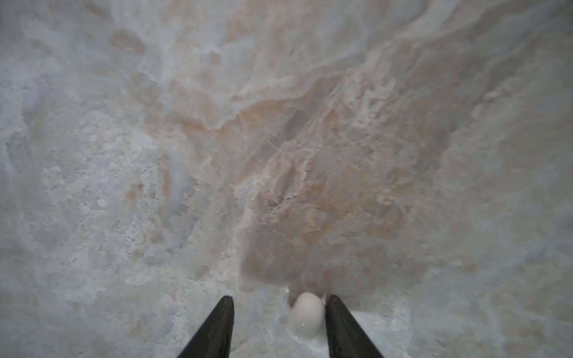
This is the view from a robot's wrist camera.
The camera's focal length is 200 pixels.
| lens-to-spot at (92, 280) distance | 4.8 inches |
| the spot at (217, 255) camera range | 4.0 inches |
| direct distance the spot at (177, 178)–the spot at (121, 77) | 1.9 inches |
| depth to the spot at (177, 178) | 3.8 inches |
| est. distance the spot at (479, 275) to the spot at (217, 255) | 4.6 inches |
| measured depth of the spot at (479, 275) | 3.3 inches |
